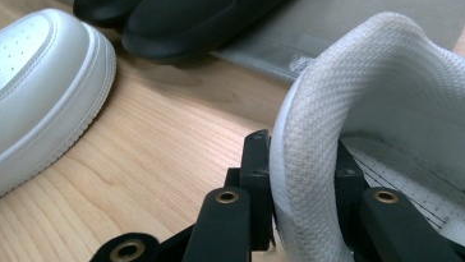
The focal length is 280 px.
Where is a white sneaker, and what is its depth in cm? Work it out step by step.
Location: (56, 58)
Edges: (56, 10), (56, 159)
Size in the image = 159 - 10 = 149 px
Real size: about 10.7 cm
Depth = focal length * real size / size in the image = 280 * 10.7 / 149 = 20.1 cm
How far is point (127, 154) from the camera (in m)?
0.195
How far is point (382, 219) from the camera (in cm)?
6.3
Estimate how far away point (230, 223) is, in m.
0.062
